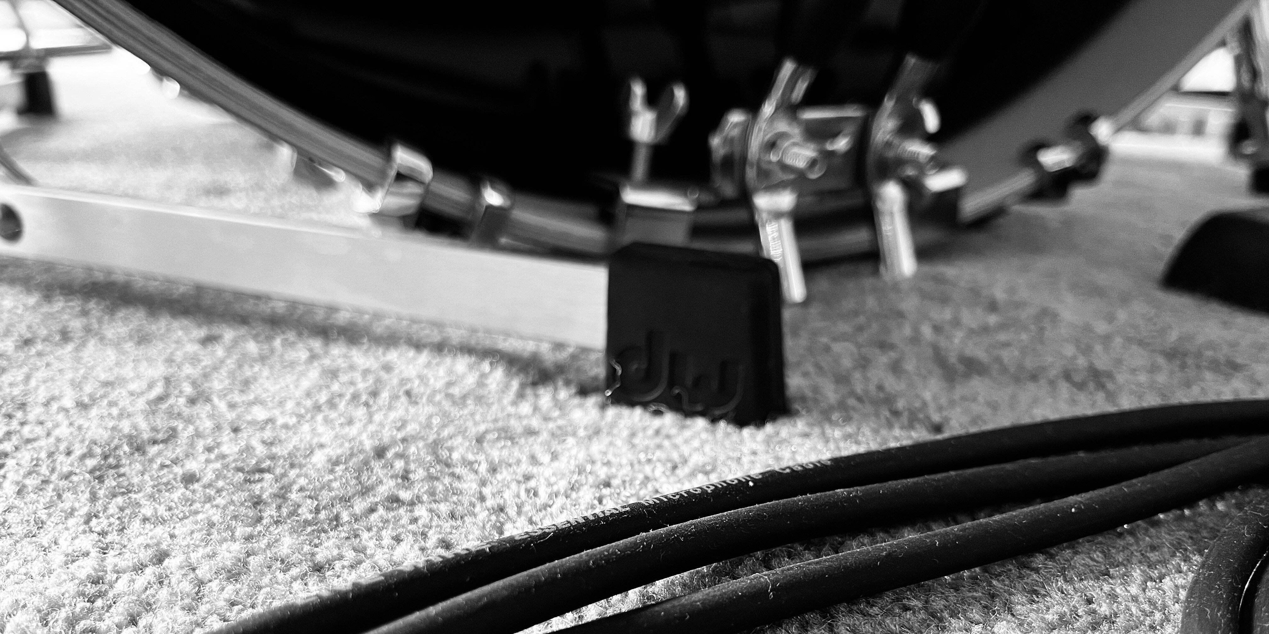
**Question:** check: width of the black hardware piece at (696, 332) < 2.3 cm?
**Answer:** nope

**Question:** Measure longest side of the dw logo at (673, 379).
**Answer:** Approximately 2.9 cm.

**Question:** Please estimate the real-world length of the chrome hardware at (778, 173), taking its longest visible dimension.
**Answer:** I'd put the chrome hardware at (778, 173) at 6.7 cm.

